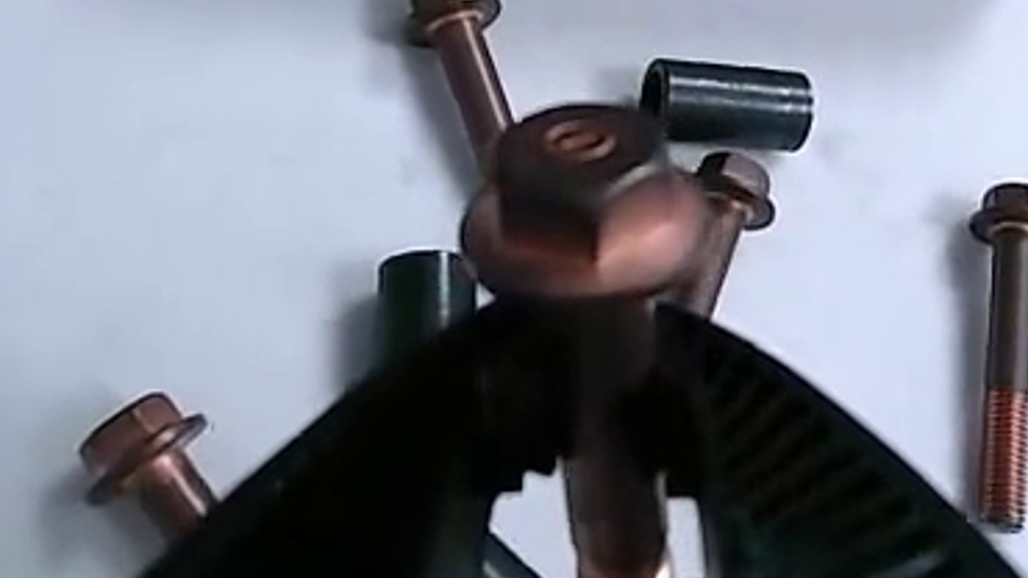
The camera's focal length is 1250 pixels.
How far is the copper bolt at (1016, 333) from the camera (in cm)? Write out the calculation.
Real size ~ 7.2 cm
Opposite edges: (1016, 184), (1016, 529)
Size in the image = 529 - 184 = 345 px
Distance = focal length * real size / size in the image = 1250 * 7.2 / 345 = 26.1 cm
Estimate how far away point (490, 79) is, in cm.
25.0
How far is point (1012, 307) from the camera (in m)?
0.266
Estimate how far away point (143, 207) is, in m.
0.228
